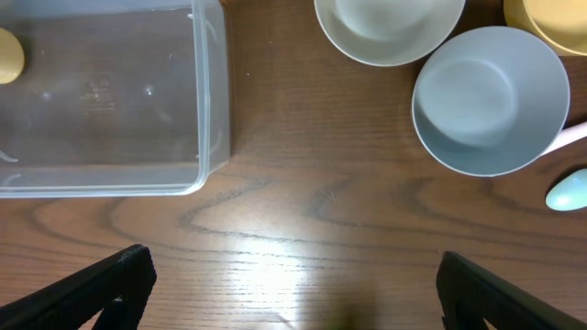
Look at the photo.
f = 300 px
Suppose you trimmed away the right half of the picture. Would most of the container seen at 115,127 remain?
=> yes
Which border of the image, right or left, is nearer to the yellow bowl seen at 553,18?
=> right
